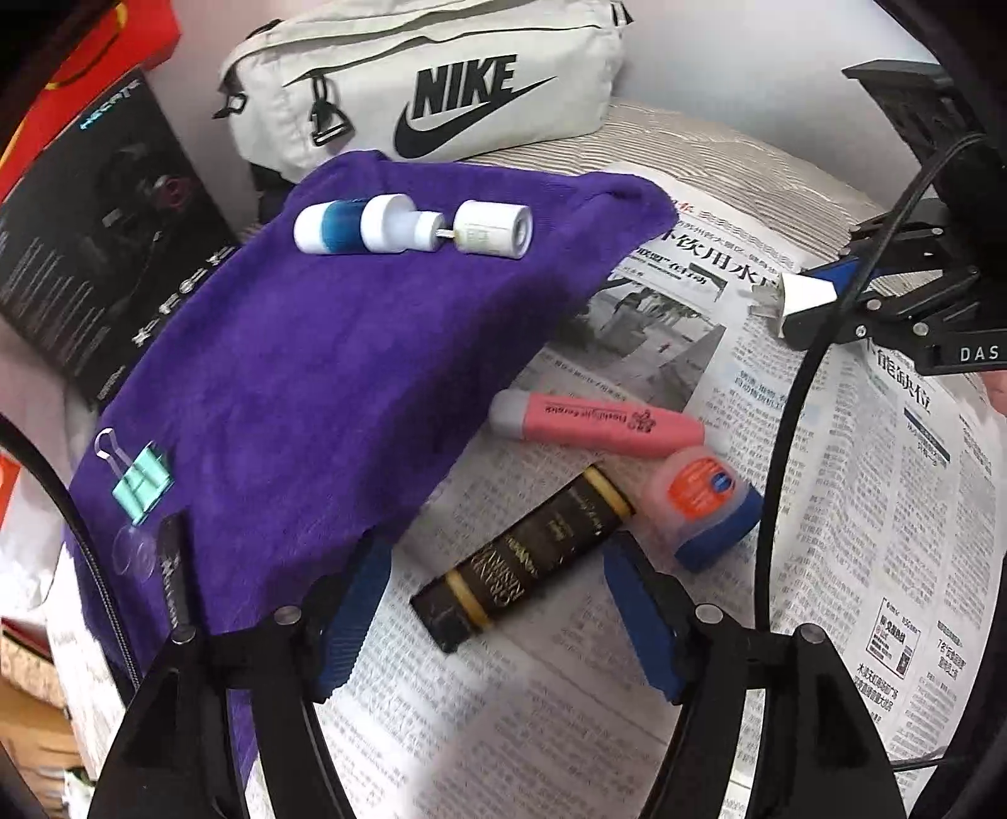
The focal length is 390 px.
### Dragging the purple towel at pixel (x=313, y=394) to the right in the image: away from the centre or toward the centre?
toward the centre

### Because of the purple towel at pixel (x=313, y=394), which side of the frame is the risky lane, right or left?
left

